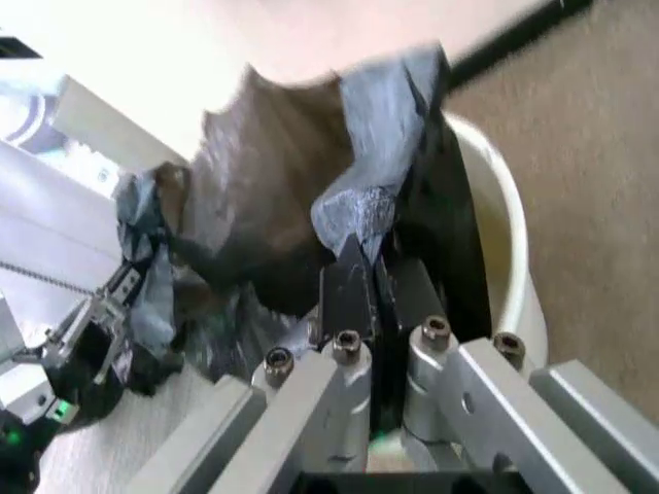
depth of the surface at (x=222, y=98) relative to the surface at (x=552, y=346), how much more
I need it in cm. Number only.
26.1
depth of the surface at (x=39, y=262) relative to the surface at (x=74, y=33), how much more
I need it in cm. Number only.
40.8
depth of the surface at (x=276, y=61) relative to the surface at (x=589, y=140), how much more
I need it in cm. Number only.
14.8
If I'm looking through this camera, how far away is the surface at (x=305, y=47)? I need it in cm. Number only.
60.4
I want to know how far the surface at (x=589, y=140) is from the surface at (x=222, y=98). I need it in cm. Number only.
64.5
